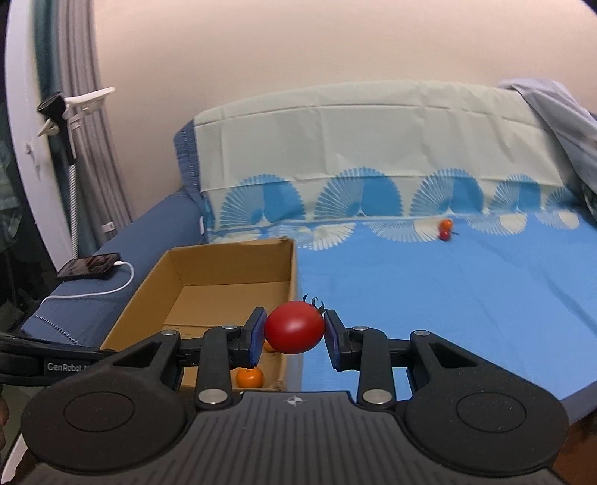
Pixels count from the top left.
[request] Find the depth of the surface at (533, 274). Tell me briefly.
[reply] That's 49.1 cm.
[request] What's the range from the camera to the surface at (338, 209)? Tell me briefly.
[reply] 84.0 cm from the camera.
[request] Which one is more distant from the lens: the surface at (95, 185) or the surface at (480, 341)? Tell me briefly.
[reply] That's the surface at (95, 185).
[request] Give me the depth of the surface at (440, 85). Tell me briefly.
[reply] Estimated at 68.3 cm.
[request] Depth estimate for the surface at (233, 310), please. Tell me briefly.
[reply] The depth is 53.9 cm.
